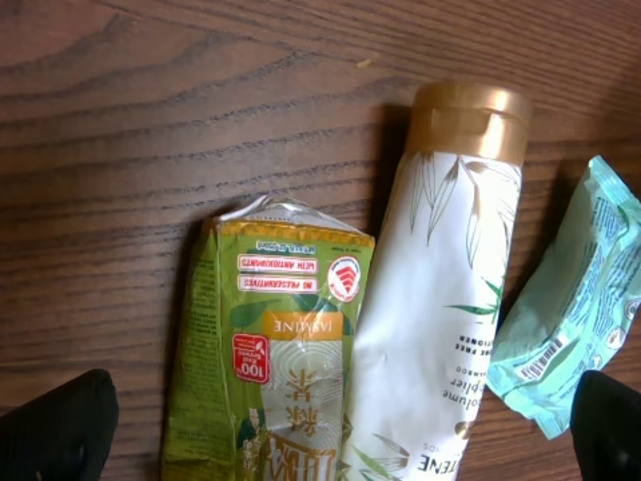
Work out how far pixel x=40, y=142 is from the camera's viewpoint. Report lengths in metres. The depth is 0.146m.
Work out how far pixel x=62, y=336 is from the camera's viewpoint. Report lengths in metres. The depth is 0.150m.
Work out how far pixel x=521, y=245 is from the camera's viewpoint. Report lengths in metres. The depth is 0.231m.
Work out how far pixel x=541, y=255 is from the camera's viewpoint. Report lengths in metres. The depth is 0.237m.
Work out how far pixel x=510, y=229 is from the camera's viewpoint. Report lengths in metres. The depth is 0.166m.
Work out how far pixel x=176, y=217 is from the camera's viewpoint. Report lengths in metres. The depth is 0.163m.
